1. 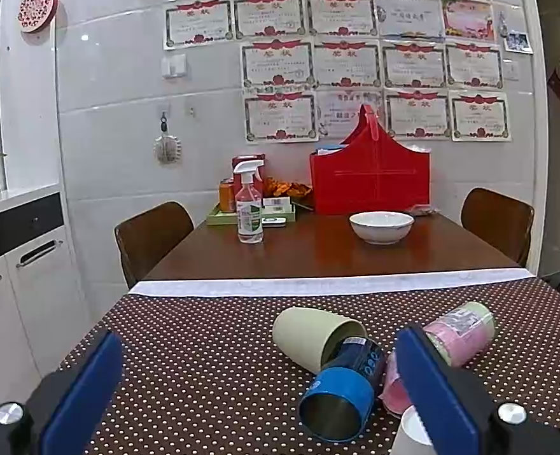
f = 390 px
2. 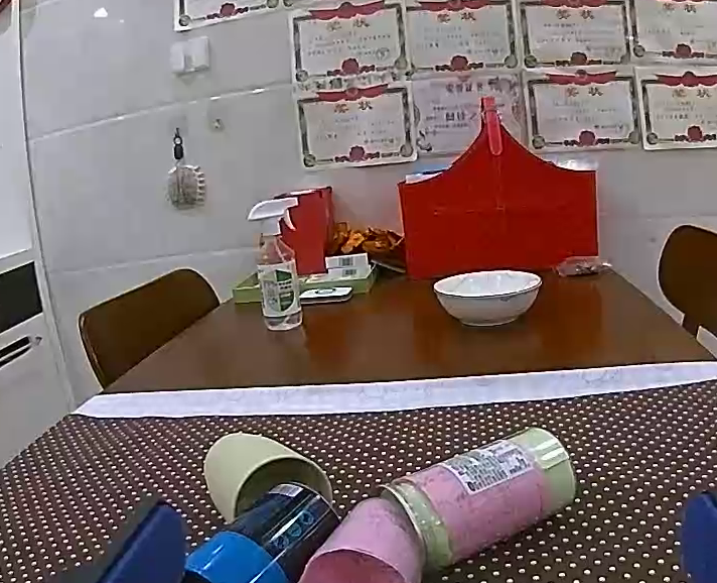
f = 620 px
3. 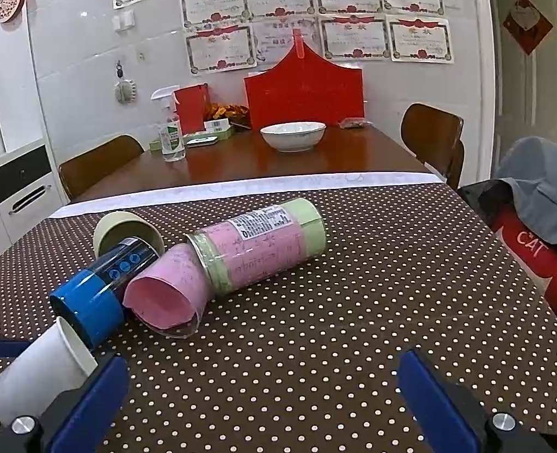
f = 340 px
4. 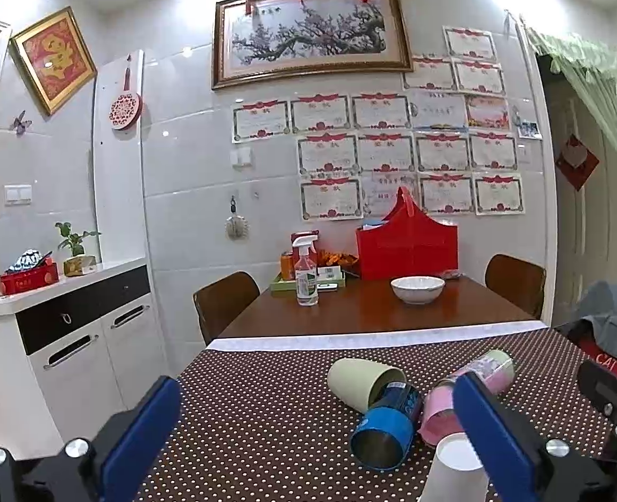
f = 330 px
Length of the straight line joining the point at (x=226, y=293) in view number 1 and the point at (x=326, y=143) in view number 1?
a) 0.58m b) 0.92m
b
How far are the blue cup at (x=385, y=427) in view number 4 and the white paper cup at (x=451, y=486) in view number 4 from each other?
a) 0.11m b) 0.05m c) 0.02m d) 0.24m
a
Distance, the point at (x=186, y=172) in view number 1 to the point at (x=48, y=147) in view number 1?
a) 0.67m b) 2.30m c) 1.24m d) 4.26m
a
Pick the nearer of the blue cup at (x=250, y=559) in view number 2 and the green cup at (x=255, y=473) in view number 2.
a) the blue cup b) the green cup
a
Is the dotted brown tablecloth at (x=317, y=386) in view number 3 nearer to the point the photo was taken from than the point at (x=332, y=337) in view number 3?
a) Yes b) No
a
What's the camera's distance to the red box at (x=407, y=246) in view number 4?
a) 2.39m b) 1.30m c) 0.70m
b
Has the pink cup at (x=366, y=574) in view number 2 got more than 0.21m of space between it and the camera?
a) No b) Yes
b
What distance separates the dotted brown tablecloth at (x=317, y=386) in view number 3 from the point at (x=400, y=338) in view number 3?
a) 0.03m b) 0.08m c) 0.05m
b
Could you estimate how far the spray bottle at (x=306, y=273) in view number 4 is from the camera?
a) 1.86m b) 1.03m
b
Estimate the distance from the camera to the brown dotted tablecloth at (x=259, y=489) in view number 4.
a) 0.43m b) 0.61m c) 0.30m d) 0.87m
c
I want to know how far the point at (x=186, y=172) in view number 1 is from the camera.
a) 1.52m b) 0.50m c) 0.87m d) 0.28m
a
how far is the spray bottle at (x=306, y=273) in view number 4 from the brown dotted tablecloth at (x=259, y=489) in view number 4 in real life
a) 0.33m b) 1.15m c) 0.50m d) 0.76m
d
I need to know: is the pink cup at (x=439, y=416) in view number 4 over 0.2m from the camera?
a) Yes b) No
a
